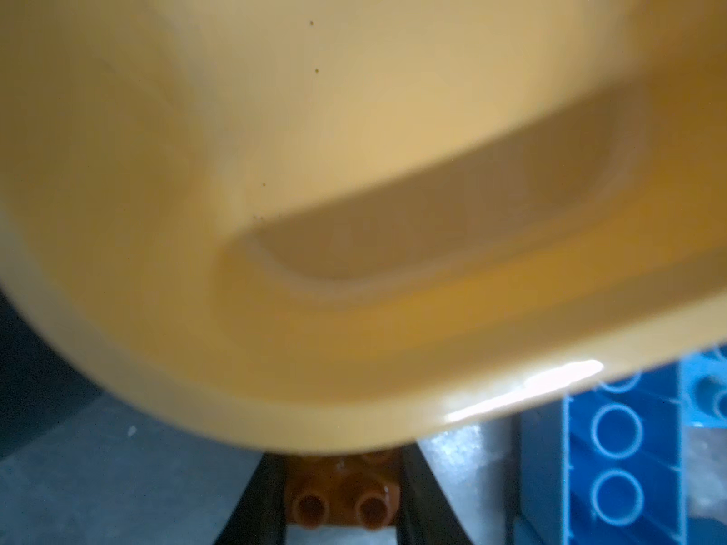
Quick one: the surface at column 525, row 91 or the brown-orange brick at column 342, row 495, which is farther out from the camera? the surface at column 525, row 91
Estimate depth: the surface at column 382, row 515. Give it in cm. 7.7 centimeters
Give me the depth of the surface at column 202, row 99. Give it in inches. 3.7 inches
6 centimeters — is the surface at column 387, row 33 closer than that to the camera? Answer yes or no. no
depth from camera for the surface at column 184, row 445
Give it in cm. 9.9 centimeters
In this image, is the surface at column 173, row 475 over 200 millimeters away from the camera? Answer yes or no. no
